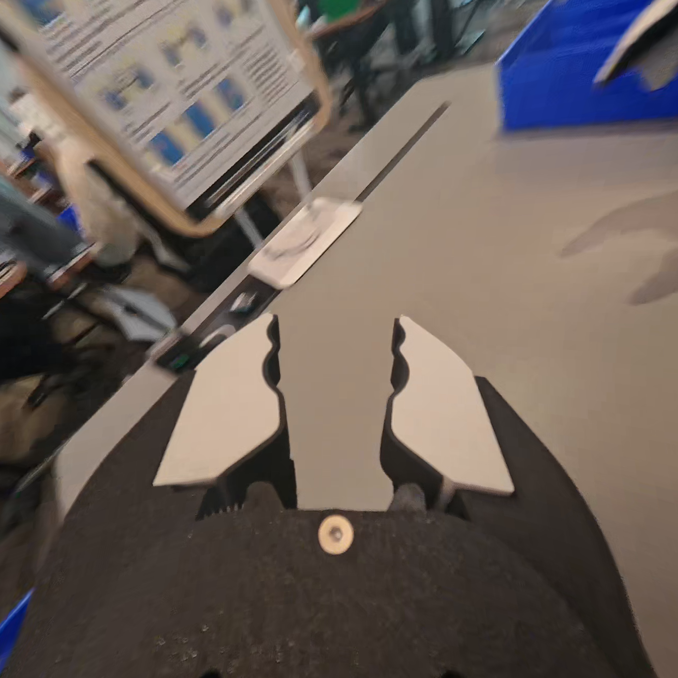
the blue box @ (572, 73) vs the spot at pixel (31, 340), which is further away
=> the spot at pixel (31, 340)
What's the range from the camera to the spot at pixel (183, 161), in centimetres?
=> 37.1 cm
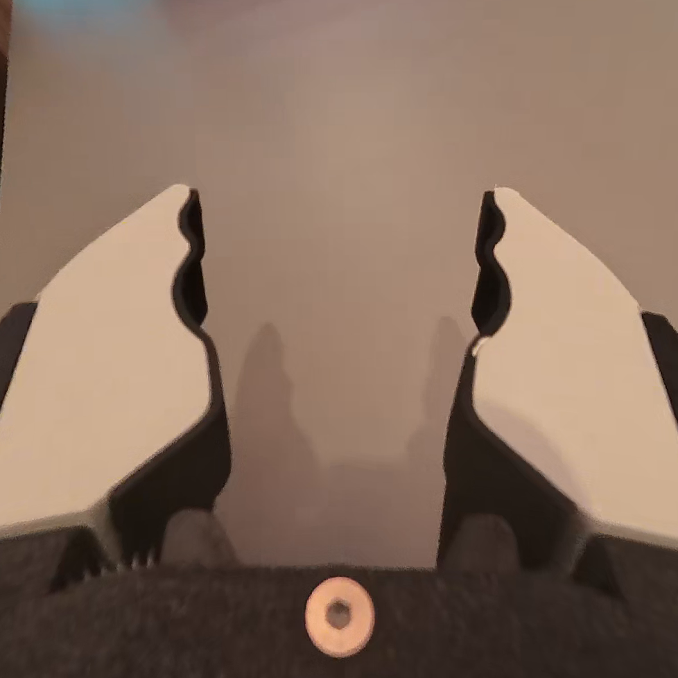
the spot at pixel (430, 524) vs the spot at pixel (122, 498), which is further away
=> the spot at pixel (430, 524)
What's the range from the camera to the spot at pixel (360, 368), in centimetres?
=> 24.8 cm
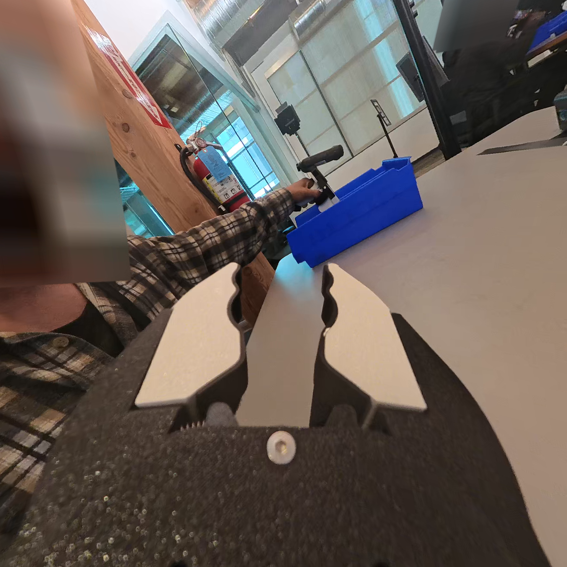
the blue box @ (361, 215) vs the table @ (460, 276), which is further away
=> the blue box
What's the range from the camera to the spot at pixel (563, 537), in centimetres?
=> 10.0 cm
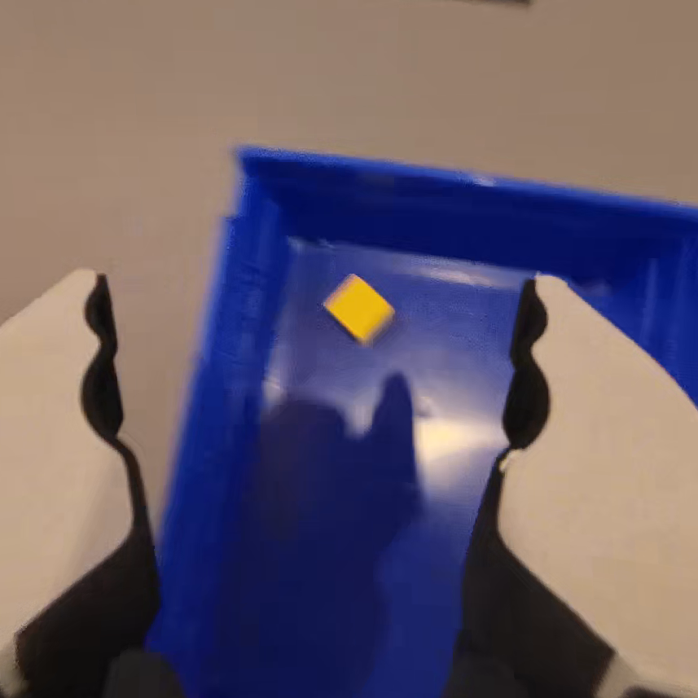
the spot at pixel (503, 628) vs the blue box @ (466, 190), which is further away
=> the blue box @ (466, 190)
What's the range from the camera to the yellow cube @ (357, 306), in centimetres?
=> 35.6 cm
